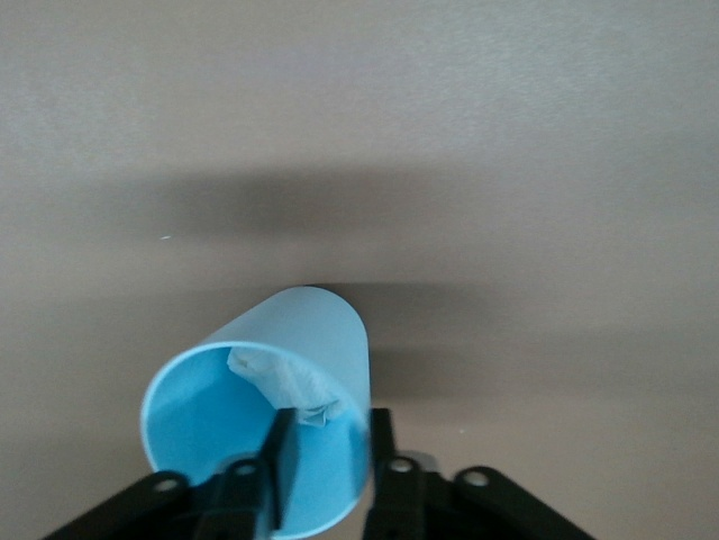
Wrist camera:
Locate the cup with one point. If it isn't there, say "NOT_FOUND".
Answer:
(224, 426)
Distance of point (472, 437) from the lens?
Answer:
~22.8 centimetres
What's the straight distance from point (665, 486) over to point (239, 296)?
Answer:
~24.1 centimetres
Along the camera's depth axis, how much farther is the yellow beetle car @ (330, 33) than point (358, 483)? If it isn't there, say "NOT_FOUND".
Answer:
NOT_FOUND
